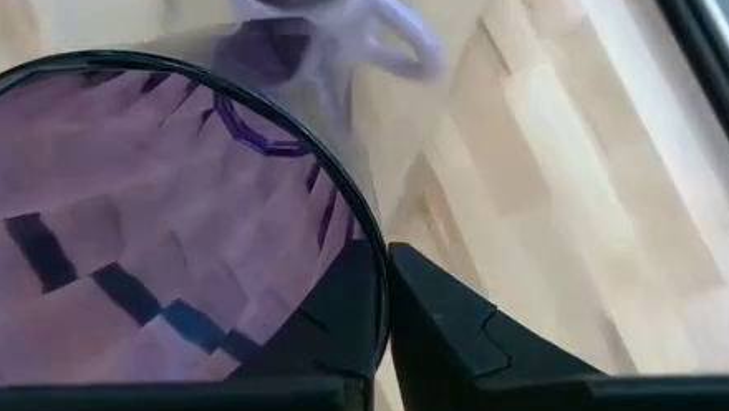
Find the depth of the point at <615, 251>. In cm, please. ~41cm
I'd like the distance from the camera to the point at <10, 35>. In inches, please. ~16in
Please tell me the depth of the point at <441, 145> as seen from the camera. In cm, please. ~41cm
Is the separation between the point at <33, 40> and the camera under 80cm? yes
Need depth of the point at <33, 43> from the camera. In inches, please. ~16in
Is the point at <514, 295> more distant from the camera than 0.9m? no
